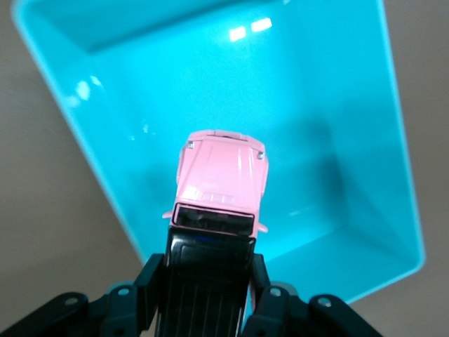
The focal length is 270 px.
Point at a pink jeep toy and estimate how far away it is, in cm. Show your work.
Pixel: (223, 164)
Endpoints: (213, 232), (228, 132)
Apparent span = √((228 - 213)² + (232 - 132)²) = 101 px
True span ≈ 5.6 cm
Distance from the camera = focal length × true span / apparent span = 270 × 5.6 / 101 = 15.0 cm
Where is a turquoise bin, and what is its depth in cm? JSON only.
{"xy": [292, 74], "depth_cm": 29.3}
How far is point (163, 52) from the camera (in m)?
0.259
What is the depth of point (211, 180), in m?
0.144
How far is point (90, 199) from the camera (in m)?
0.272
